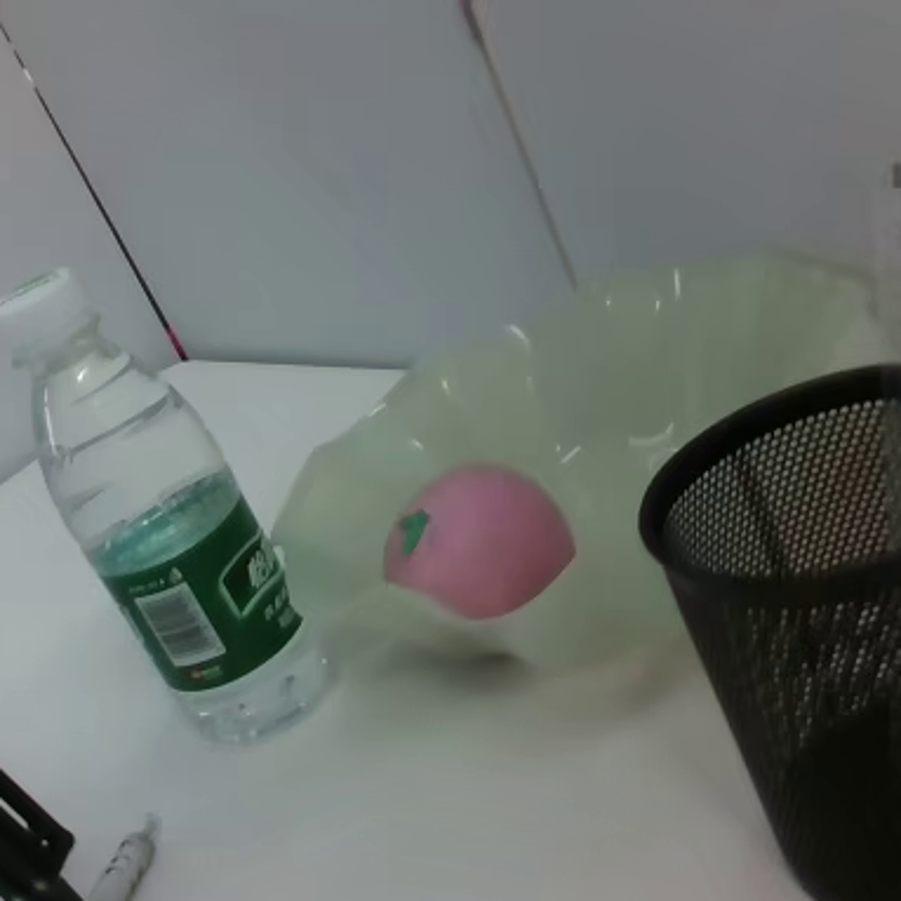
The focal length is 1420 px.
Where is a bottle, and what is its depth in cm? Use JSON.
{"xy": [163, 542], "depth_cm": 48.0}
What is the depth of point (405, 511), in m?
0.489
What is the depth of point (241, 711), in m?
0.511
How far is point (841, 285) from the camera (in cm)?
48.3
